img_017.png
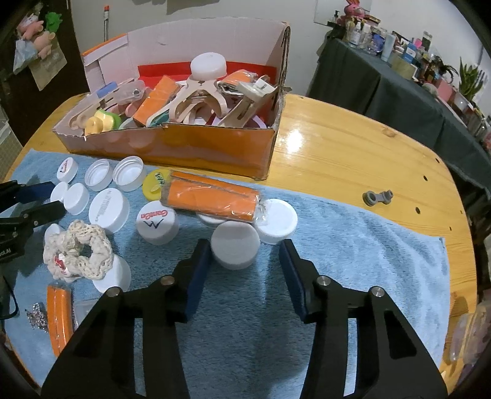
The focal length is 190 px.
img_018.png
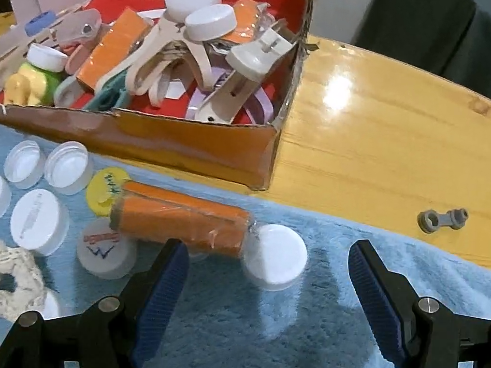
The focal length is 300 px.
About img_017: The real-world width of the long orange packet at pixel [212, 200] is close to 0.025 m.
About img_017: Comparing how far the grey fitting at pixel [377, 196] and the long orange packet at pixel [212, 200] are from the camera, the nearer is the long orange packet.
